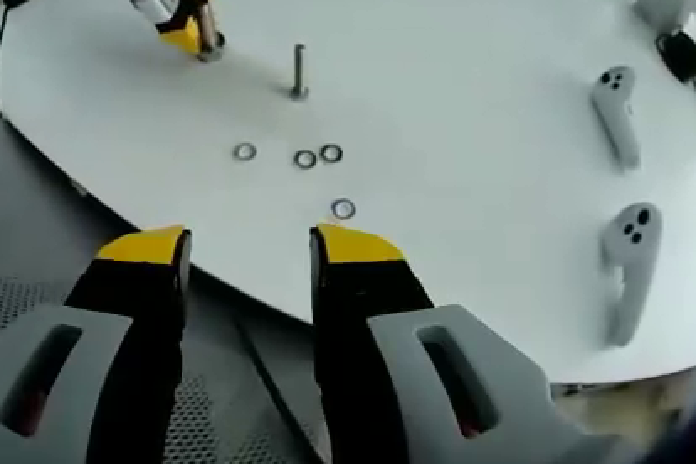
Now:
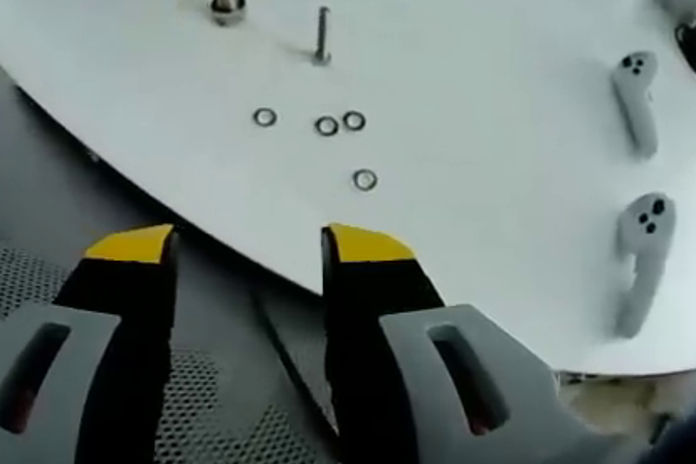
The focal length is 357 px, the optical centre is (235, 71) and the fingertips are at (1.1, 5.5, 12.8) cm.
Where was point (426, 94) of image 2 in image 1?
[403, 123]
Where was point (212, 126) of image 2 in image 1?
[193, 163]
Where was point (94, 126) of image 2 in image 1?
[79, 162]
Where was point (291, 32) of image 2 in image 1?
[269, 69]
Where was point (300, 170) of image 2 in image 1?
[279, 203]
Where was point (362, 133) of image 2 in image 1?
[339, 165]
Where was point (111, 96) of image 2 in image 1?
[97, 132]
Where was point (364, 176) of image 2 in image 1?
[342, 205]
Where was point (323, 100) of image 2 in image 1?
[301, 133]
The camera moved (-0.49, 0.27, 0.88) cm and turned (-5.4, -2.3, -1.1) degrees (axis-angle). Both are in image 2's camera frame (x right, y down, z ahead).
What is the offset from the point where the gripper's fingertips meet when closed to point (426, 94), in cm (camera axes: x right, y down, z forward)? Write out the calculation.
In image 1: (403, 123)
Lens distortion: too large to triangulate
Depth ≈ 27.7 cm
Right of the camera ≈ 16.5 cm
Down from the camera ≈ 2.1 cm
Offset = (right, down, depth) − fingertips = (16.5, 2.1, 27.7) − (1.1, 5.5, 12.8) = (15.4, -3.4, 14.9) cm
Between the fingers? no
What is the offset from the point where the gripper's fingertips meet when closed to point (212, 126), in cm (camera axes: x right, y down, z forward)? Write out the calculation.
In image 1: (193, 163)
Lens distortion: small
Without the rotation = (193, 163) rotated by (5.4, 2.3, 1.1) degrees = (207, 127)
Disparity in x = 207 − 212 = -5 px, too small to triangulate
Depth ≈ 29.0 cm
Right of the camera = (x − centre x) × depth ÷ focal length = (212 − 235) × 29.0 ÷ 357 = -1.9 cm
Down from the camera = (y − centre y) × depth ÷ focal length = (126 − 71) × 29.0 ÷ 357 = 4.5 cm
Offset = (right, down, depth) − fingertips = (-1.9, 4.5, 29.0) − (1.1, 5.5, 12.8) = (-3.0, -1.0, 16.2) cm
Between the fingers? no
